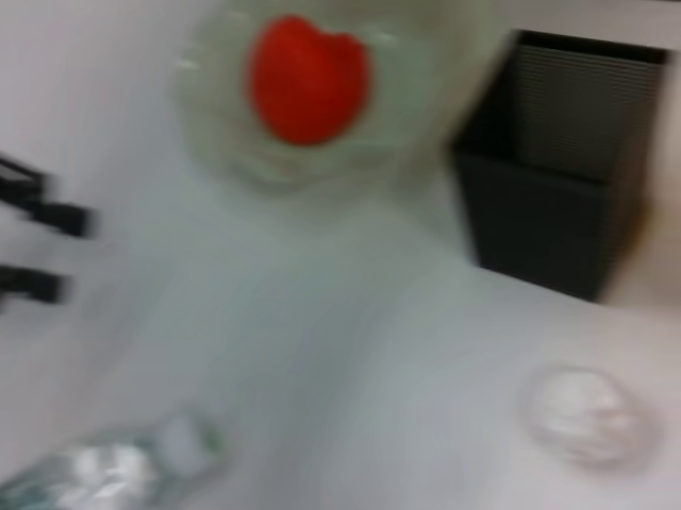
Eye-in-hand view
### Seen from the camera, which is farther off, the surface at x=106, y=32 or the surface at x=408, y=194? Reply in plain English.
The surface at x=106, y=32.

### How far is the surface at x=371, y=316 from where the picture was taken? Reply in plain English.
Depth: 0.367 m.

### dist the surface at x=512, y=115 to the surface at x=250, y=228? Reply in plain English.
Close to 0.182 m.

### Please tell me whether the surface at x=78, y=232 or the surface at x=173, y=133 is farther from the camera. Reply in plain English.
The surface at x=173, y=133, by depth.

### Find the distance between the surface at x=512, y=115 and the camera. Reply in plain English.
0.334 m, roughly.

